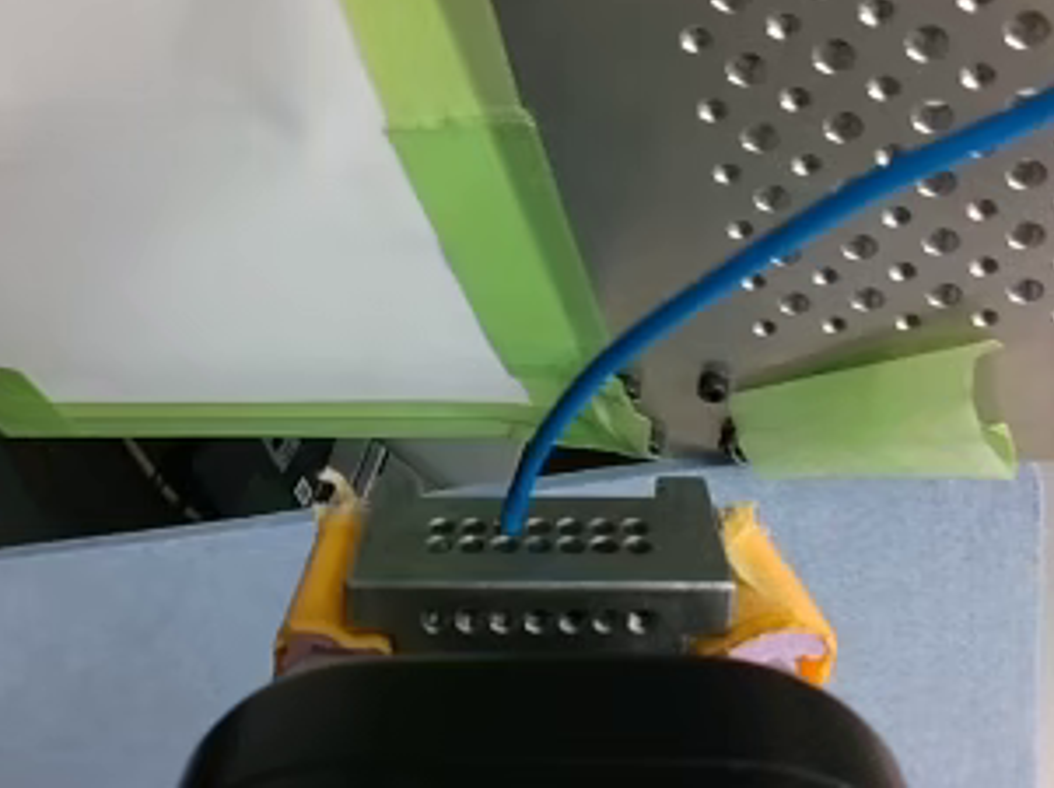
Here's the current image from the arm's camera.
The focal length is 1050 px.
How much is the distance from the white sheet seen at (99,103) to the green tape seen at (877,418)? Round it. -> 26 centimetres.
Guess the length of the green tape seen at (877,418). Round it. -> 7 centimetres.
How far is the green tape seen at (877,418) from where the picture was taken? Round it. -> 32 centimetres.
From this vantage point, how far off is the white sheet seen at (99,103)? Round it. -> 33 centimetres.
